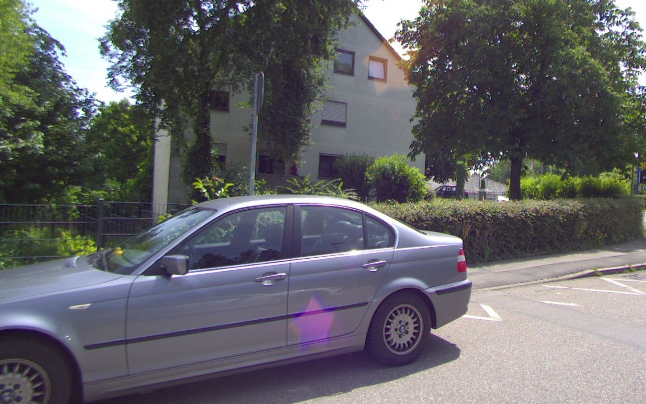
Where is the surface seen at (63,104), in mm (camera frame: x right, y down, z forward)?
(-6545, -2399, 12695)

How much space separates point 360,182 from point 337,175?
5.32 feet

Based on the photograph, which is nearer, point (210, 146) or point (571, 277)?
point (571, 277)

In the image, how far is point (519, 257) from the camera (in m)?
9.22

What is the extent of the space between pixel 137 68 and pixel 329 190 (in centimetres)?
972

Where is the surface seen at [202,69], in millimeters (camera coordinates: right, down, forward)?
(-4087, -4367, 16557)

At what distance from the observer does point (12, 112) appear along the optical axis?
1165 cm

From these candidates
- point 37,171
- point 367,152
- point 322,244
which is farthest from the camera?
point 367,152

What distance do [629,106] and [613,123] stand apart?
155 cm

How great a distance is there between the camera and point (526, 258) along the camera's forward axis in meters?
9.12

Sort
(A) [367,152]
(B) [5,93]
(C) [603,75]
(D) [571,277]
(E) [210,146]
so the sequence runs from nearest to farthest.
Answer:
(D) [571,277] → (B) [5,93] → (C) [603,75] → (E) [210,146] → (A) [367,152]

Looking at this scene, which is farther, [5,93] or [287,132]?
[287,132]

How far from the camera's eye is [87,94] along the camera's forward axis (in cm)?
1494

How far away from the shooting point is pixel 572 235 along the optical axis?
10657 mm

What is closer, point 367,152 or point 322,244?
point 322,244

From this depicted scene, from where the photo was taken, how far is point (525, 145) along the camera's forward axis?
1494 cm

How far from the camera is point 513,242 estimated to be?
31.6ft

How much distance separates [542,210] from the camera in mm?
9960

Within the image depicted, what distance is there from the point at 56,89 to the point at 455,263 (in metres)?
12.2

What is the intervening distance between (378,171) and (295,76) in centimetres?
585

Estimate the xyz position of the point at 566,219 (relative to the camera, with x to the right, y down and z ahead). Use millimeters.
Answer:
(5681, 396, 10498)

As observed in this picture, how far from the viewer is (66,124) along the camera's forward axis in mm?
12218

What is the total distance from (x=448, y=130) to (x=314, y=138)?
24.5ft
